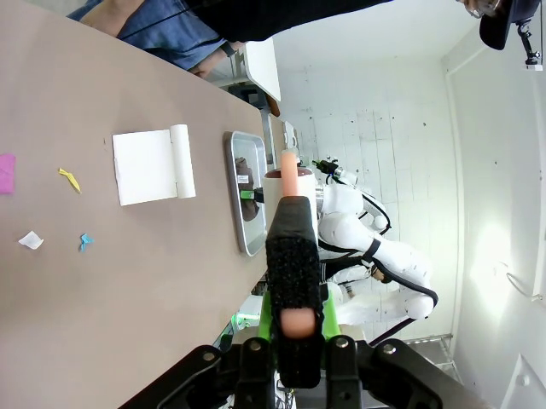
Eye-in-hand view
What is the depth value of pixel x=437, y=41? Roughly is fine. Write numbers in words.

two hundred fifty-eight centimetres

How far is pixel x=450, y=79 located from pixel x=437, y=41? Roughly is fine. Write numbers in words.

fifty-eight centimetres

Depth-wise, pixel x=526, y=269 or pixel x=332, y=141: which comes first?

pixel x=526, y=269

